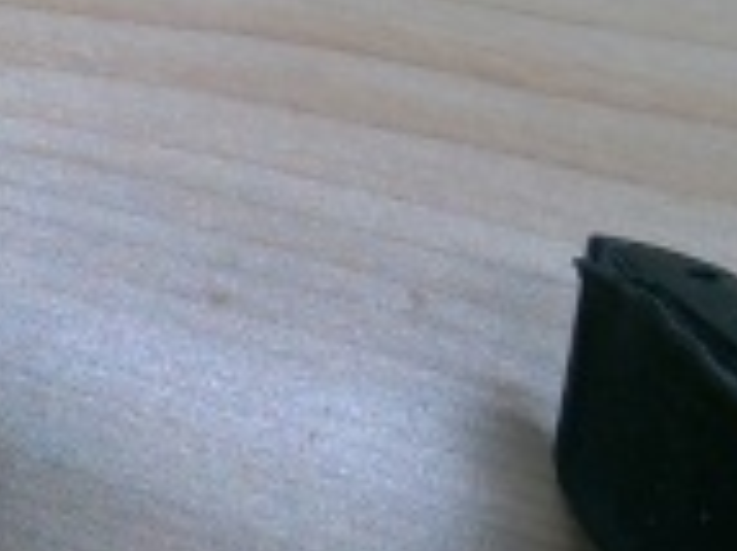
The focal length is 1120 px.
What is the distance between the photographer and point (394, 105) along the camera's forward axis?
0.427ft

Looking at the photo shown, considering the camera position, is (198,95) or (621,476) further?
(198,95)

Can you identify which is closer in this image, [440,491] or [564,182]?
[440,491]

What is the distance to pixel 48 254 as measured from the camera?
113mm

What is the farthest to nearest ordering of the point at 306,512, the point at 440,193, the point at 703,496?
the point at 440,193 → the point at 306,512 → the point at 703,496

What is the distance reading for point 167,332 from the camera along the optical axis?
11.1 cm

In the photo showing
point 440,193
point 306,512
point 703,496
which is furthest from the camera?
point 440,193

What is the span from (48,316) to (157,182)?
0.065 ft

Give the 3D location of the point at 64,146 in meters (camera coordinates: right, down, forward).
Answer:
(-0.034, -0.014, 0.120)

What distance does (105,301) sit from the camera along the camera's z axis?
0.112 metres

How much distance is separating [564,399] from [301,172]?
1.53 inches

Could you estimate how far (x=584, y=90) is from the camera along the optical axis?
0.135 m

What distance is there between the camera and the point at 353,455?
0.357 ft

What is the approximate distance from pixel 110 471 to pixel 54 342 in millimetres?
15

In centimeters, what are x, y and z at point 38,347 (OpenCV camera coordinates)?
(-3.3, 0.7, 10.8)

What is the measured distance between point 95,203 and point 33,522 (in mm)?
35

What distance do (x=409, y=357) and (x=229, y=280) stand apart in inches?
0.78

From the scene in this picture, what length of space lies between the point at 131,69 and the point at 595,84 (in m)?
0.053

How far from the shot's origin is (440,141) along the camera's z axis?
0.422ft

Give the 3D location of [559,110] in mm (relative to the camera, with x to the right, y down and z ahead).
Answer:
(21, -19, 133)

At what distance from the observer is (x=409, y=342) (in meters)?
0.116

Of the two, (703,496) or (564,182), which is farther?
(564,182)

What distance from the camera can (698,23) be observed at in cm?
14.4
